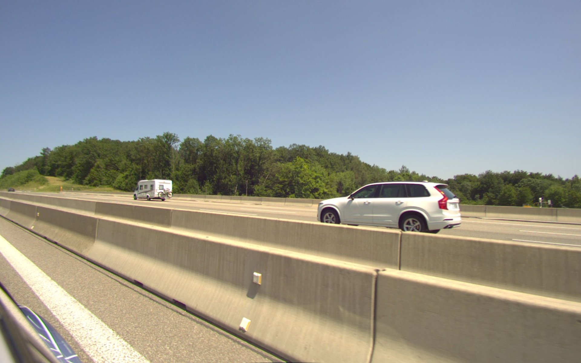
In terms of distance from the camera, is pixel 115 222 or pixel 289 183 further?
pixel 289 183

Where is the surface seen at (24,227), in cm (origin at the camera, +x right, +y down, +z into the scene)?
(-892, 154, 1030)

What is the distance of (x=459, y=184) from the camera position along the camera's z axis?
8526 millimetres

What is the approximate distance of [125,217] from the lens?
32.0 feet

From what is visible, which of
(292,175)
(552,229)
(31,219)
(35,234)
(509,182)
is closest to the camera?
(552,229)

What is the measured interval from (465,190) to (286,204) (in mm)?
23367

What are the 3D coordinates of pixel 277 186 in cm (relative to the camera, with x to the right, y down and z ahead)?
(-211, 142, 7727)

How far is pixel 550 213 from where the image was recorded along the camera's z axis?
279 inches

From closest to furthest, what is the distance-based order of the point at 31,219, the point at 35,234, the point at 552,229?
the point at 552,229 → the point at 35,234 → the point at 31,219

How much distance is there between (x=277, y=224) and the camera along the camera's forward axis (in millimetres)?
12394

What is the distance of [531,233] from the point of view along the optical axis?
24.0ft

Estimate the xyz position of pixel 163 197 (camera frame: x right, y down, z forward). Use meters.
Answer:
(-14.32, 1.92, 35.21)

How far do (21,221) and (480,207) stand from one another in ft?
49.4

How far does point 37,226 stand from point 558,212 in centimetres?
1423

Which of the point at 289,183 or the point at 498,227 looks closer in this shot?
the point at 498,227

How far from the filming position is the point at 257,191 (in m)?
80.0

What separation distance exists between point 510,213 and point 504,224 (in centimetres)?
29

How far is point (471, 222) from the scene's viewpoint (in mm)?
8079

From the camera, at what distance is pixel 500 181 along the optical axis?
315 inches

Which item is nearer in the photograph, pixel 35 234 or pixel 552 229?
pixel 552 229

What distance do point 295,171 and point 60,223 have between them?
67683 mm

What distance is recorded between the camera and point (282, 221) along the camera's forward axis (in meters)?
14.0

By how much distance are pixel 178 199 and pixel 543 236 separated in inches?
1350
